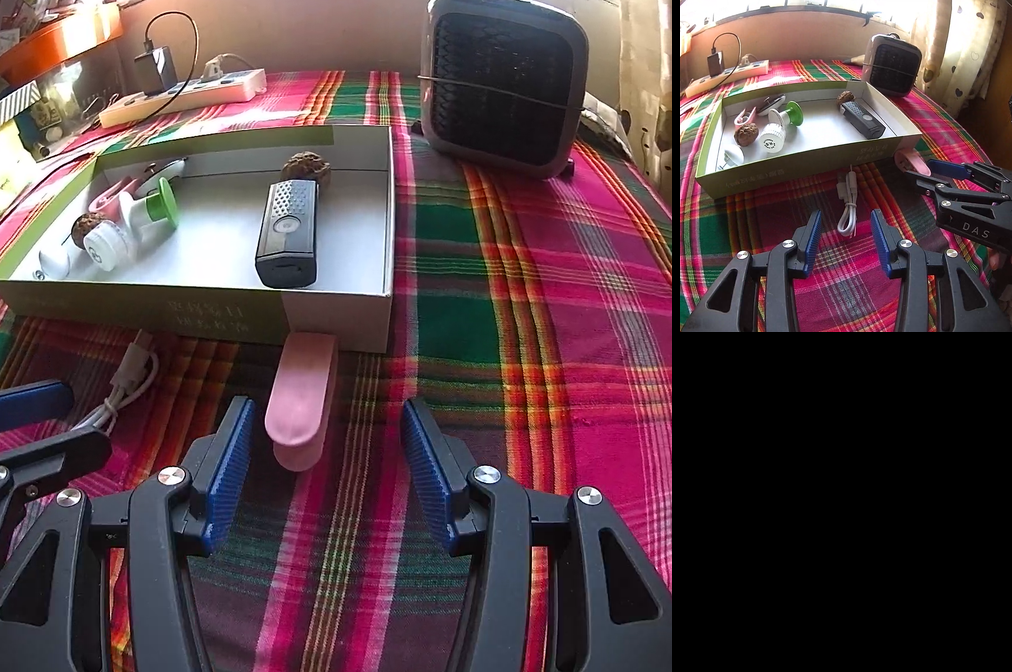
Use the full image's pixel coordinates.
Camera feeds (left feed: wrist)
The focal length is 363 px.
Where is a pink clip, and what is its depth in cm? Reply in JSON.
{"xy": [298, 403], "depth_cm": 11.0}
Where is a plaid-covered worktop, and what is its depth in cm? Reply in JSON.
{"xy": [563, 332], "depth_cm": 14.3}
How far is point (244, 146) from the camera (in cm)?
22.6
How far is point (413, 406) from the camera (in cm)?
11.0
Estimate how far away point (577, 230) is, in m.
0.19
